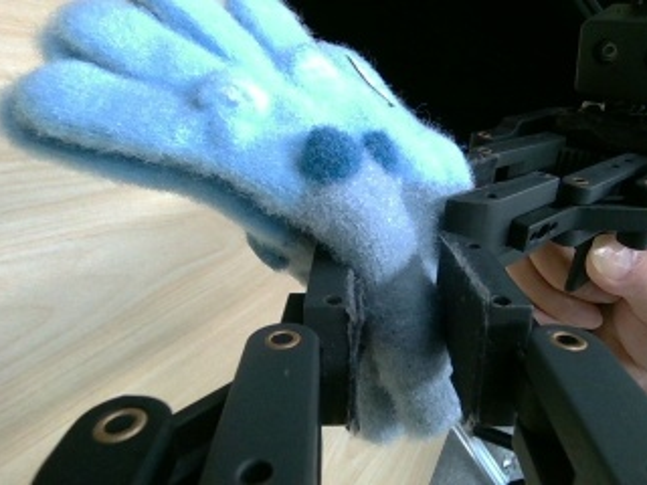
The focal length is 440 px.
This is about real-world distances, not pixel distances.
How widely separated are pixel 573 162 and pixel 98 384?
231 millimetres

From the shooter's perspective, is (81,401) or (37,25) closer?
(81,401)

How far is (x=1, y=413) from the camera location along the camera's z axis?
183 mm

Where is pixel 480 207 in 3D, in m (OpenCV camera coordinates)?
(0.036, -0.008, 0.099)

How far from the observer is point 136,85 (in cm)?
8.3

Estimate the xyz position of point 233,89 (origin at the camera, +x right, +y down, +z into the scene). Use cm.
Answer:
(-1.7, -2.9, 8.4)

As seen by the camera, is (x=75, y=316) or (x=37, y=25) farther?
(x=37, y=25)

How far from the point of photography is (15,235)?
22.0 cm

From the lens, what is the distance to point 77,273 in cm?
23.1

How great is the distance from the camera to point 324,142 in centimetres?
8.5

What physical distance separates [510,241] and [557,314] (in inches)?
3.39

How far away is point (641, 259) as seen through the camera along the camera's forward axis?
0.147 m

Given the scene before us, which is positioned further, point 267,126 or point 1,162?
point 1,162

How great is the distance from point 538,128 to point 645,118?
0.128 ft

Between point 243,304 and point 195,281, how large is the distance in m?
0.035

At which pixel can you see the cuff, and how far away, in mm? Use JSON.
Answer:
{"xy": [397, 334], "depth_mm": 87}

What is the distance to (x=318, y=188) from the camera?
0.083 m

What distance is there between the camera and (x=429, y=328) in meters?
0.090
